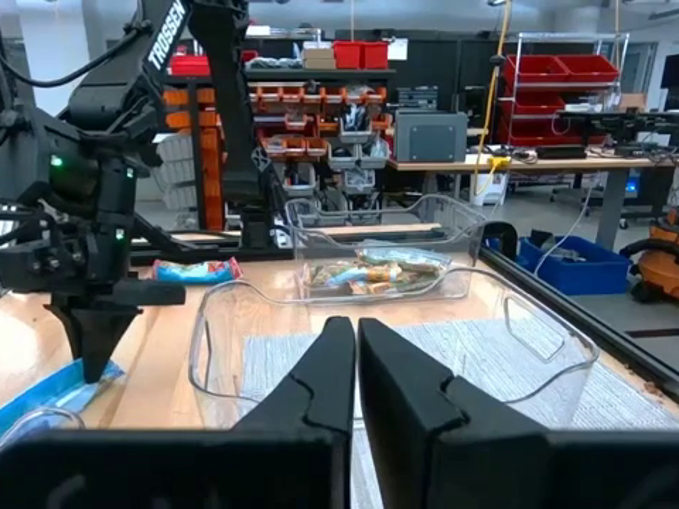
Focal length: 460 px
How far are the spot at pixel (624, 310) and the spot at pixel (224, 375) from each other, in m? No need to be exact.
Roughly 2.55 m in a straight line.
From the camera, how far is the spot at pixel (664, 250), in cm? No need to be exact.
Roughly 244 cm.
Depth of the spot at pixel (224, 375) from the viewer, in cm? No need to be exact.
Somewhere near 43 cm.
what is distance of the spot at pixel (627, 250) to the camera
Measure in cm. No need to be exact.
Estimated at 264 cm.
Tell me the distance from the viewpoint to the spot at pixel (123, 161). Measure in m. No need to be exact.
It's roughly 0.40 m from the lens.
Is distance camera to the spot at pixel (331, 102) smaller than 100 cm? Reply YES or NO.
NO.
